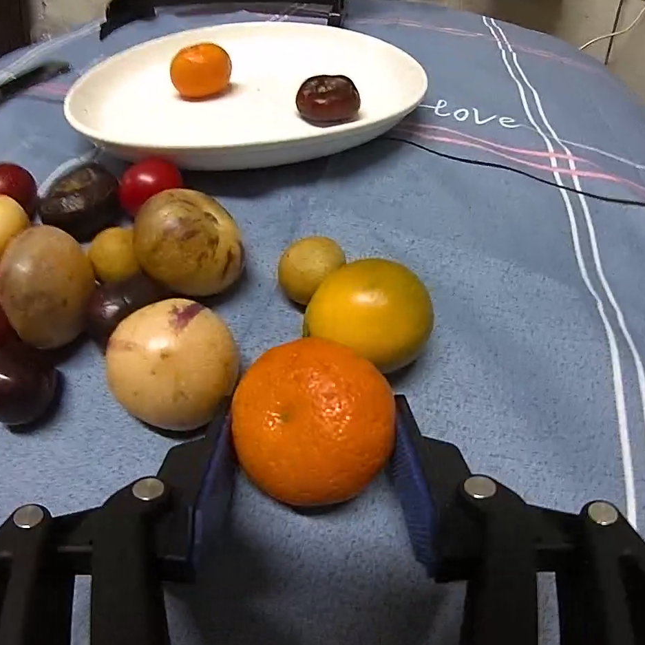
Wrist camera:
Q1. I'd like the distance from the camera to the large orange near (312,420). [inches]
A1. 3.7in

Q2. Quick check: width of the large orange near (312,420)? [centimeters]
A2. 4.0cm

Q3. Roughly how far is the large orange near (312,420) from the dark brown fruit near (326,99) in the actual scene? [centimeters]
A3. 21.2cm

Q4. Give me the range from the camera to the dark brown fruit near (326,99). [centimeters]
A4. 24.1cm

